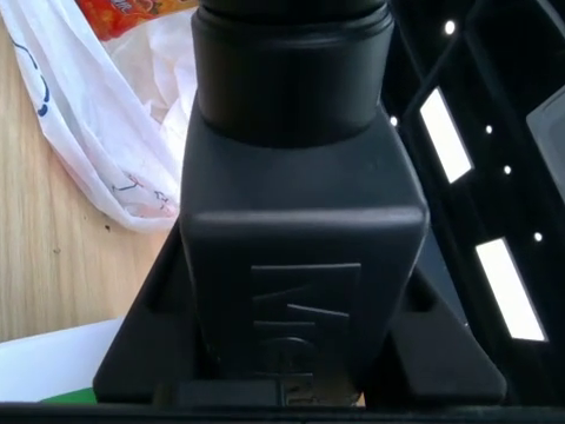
Looking at the spot at <32, 377> and the spot at <250, 276>, what sits nearer the lens is the spot at <250, 276>.
The spot at <37, 160> lies at roughly 15.5 cm from the camera.
The range from the camera to the spot at <175, 359> is 7.0 cm.
The spot at <39, 386> has a depth from the camera of 9.2 cm.
From the lens, the spot at <57, 198> is about 16.4 cm away.
The range from the camera to the spot at <246, 331> is 6.8 cm.
